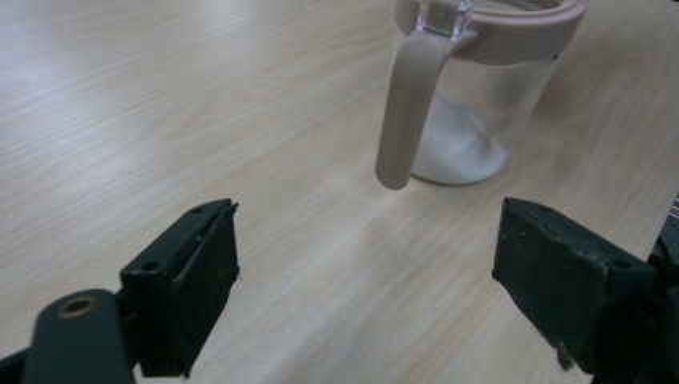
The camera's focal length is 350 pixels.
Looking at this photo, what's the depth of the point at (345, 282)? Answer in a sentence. The point at (345, 282) lies at roughly 16.0cm from the camera.
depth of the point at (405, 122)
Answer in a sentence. The estimated depth of the point at (405, 122) from the camera is 14.2cm.
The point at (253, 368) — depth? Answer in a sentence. Measured from the camera, the point at (253, 368) is 13.4cm away.
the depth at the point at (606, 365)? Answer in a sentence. The point at (606, 365) sits 6.5cm from the camera.
